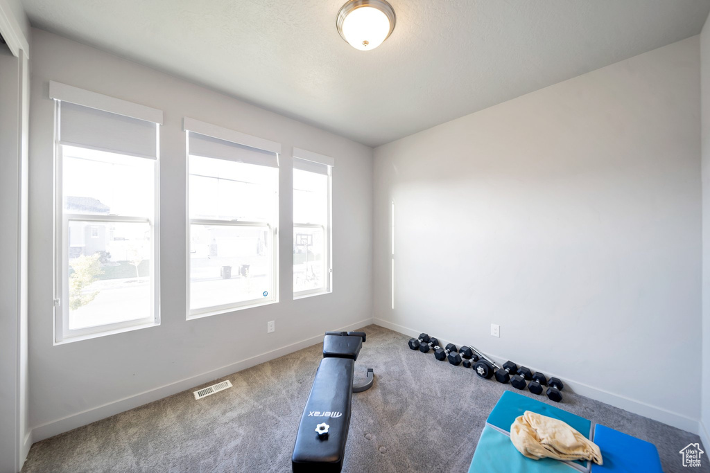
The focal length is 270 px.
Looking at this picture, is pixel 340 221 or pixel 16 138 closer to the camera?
pixel 16 138

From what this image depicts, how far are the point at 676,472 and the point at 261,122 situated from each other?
4135 millimetres

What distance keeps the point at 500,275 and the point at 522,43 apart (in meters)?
2.04

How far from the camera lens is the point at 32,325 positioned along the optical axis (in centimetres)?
179

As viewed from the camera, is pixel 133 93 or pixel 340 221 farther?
pixel 340 221

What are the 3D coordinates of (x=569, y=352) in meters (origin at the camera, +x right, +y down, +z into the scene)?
(1.90, 1.03, 2.38)

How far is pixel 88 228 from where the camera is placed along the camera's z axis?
6.68ft

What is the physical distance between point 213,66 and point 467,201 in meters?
2.81

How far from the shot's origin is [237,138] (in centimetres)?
272

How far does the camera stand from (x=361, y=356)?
9.96 ft

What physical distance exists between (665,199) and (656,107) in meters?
0.69

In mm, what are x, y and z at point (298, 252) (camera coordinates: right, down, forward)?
(-695, 196, 3305)

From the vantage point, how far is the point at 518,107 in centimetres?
268

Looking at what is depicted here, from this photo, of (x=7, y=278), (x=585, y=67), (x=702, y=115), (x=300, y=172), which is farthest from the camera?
(x=300, y=172)

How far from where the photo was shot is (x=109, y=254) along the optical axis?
2109 mm

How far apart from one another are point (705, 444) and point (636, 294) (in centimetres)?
96

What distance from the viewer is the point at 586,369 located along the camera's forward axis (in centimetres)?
230

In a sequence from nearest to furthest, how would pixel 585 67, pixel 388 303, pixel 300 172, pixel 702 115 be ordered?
1. pixel 702 115
2. pixel 585 67
3. pixel 300 172
4. pixel 388 303

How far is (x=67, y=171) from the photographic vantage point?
1.96 meters

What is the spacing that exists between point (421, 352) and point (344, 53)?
3111mm

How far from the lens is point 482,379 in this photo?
260 centimetres

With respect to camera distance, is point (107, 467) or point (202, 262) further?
point (202, 262)

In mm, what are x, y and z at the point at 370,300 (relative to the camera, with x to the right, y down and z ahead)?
(241, 985, 4152)
